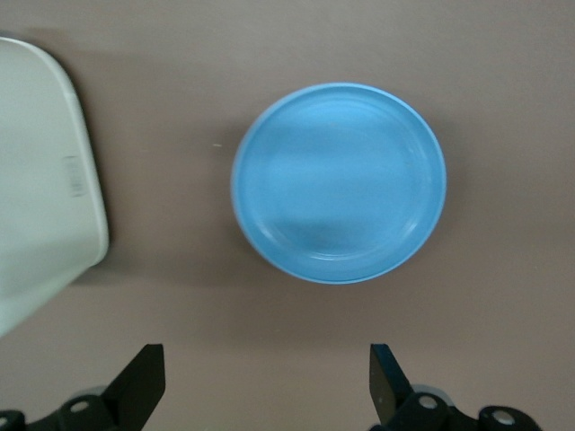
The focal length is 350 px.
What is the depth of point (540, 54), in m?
0.295
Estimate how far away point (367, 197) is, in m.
0.349
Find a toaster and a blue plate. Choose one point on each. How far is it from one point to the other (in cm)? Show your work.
Toaster: at (40, 189), depth: about 28.3 cm
Blue plate: at (340, 182), depth: about 34.6 cm
Offset across the image: about 25.4 cm
Depth offset = 34.6 - 28.3 = 6.3 cm
Straight-line distance = sqrt(offset across the image^2 + depth offset^2) = sqrt(25.4^2 + 6.3^2) = 26.2 cm
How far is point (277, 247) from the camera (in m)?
0.368
